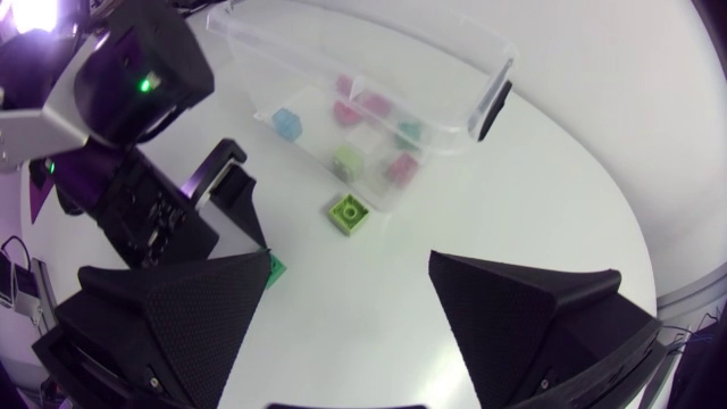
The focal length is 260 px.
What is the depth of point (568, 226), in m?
0.301
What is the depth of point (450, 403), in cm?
19.4
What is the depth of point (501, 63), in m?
0.193
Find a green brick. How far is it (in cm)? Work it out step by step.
Location: (347, 158)
Edges: (336, 152), (359, 176)
Span in pixels = sqrt((359 - 336)^2 + (176 - 152)^2) = 33 px
Actual span ≈ 3.4 cm
Distance = focal length * actual span / span in pixels = 260 * 3.4 / 33 = 26.8 cm
